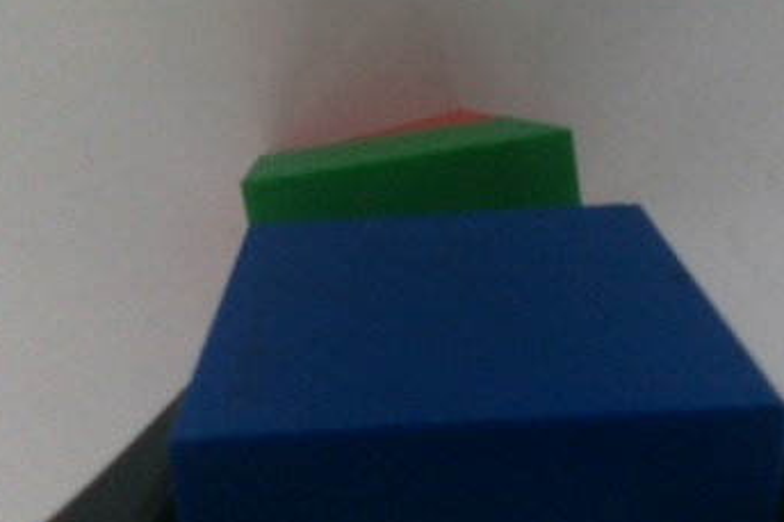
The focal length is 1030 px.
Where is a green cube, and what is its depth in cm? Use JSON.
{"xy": [484, 165], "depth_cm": 17.2}
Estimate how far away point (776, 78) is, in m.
0.26
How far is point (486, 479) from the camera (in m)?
0.10
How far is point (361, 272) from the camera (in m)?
0.13
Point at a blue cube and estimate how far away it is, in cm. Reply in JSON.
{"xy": [479, 427], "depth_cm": 9.6}
